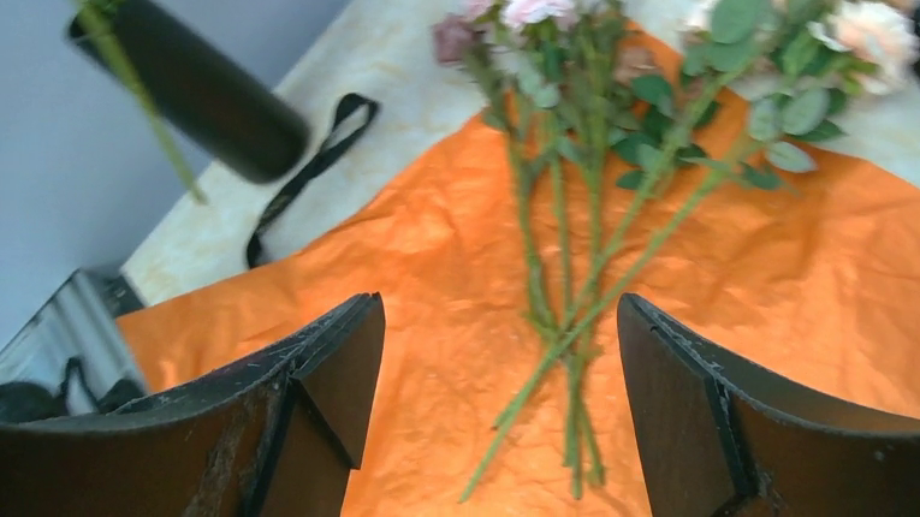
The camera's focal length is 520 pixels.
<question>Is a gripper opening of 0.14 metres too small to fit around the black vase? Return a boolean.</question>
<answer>false</answer>
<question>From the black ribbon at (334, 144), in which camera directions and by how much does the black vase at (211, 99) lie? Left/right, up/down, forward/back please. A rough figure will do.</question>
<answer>0.09 metres left, 0.03 metres up, 0.09 metres back</answer>
